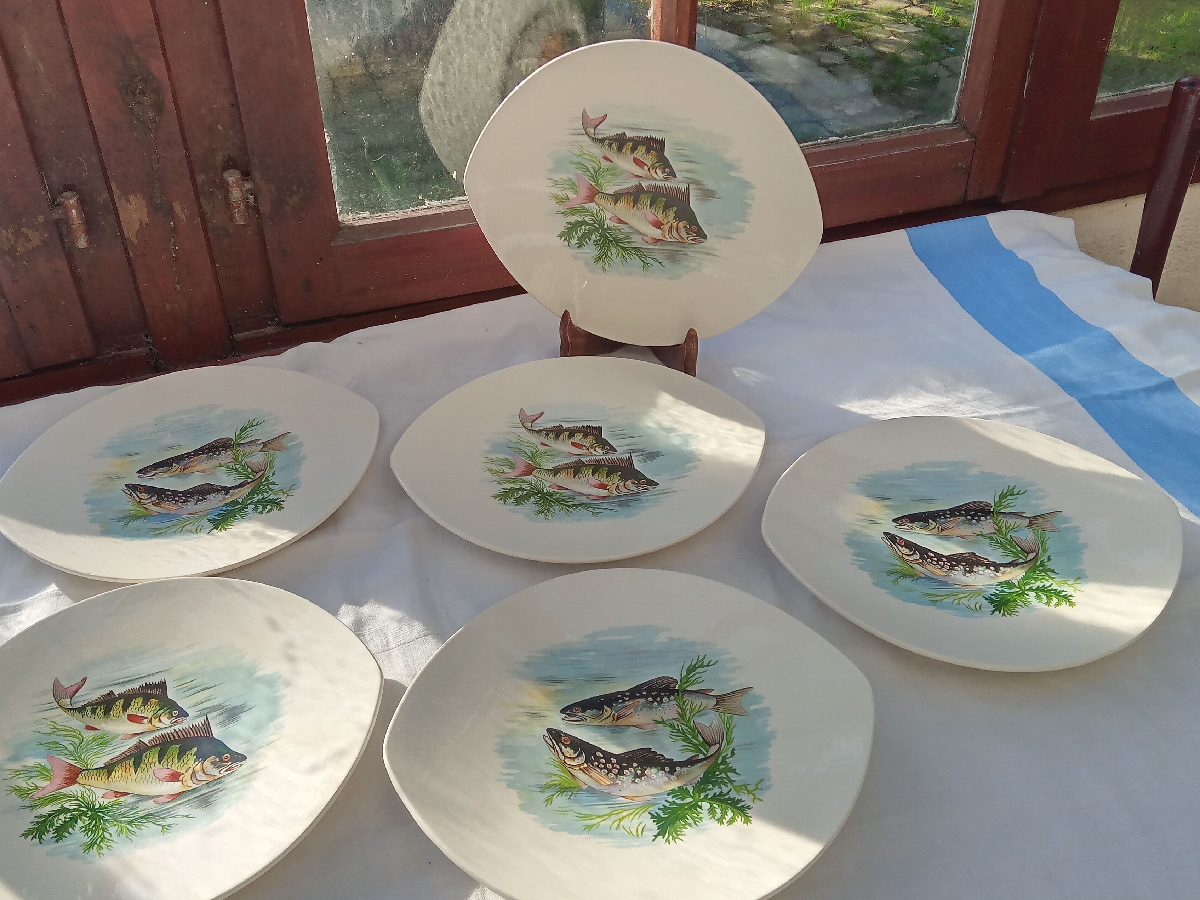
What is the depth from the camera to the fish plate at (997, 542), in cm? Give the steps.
Edge pixels: (780, 476), (1165, 606)
Physical size parallel to the image plane ≈ 24.3 cm
Apparent size = √((1165 − 780)² + (606 − 476)²) = 406 px
Focal length ≈ 1190 px
Distance from the camera = focal length × physical size / apparent size = 1190 × 24.3 / 406 = 71.2 cm
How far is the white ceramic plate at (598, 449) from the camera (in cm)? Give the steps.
Edge pixels: (390, 460), (759, 460)
Physical size parallel to the image plane ≈ 24.2 cm
Apparent size = 759 − 390 = 369 px
Distance from the camera = focal length × physical size / apparent size = 1190 × 24.2 / 369 = 78.0 cm
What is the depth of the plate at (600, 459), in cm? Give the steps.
Edge pixels: (391, 454), (761, 454)
Physical size parallel to the image plane ≈ 24.3 cm
Apparent size = 761 − 391 = 370 px
Distance from the camera = focal length × physical size / apparent size = 1190 × 24.3 / 370 = 78.2 cm
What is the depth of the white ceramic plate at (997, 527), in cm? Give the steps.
Edge pixels: (780, 476), (1165, 604)
Physical size parallel to the image plane ≈ 24.2 cm
Apparent size = √((1165 − 780)² + (604 − 476)²) = 406 px
Distance from the camera = focal length × physical size / apparent size = 1190 × 24.2 / 406 = 70.9 cm
